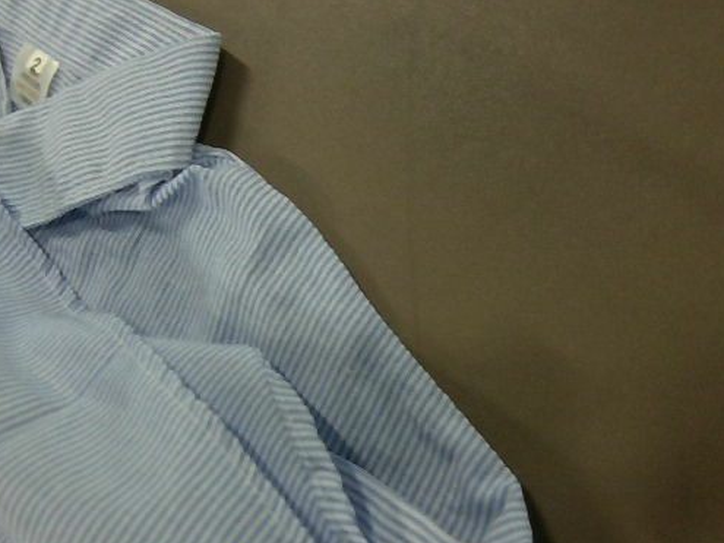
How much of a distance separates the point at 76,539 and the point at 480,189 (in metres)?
0.129

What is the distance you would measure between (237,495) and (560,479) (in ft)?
0.262

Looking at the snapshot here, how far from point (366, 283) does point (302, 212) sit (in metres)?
0.031

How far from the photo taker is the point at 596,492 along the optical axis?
0.165 metres

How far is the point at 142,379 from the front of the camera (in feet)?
0.559

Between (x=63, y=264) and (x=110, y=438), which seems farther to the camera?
(x=63, y=264)

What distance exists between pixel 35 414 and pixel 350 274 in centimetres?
9.0

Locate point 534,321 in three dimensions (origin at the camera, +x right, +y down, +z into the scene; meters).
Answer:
(0.045, 0.013, 0.176)

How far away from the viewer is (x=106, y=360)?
0.179m

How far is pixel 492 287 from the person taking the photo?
0.595 feet

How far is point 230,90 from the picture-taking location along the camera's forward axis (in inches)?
8.86

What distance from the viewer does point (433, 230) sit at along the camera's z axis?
19.0 cm

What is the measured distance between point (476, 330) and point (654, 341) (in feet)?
0.142

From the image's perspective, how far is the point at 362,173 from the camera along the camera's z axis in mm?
201

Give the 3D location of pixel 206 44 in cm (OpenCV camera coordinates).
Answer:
(-4.8, -7.1, 21.1)

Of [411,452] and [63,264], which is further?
[63,264]

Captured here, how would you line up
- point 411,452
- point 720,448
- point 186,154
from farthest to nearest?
point 186,154
point 411,452
point 720,448

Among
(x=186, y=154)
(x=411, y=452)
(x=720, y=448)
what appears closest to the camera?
(x=720, y=448)

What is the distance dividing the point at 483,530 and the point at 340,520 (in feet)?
0.136

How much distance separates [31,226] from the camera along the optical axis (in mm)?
225

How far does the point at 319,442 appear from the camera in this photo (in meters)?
0.163

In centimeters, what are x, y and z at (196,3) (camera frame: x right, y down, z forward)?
(-5.8, -9.4, 23.6)

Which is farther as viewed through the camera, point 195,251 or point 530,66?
point 195,251
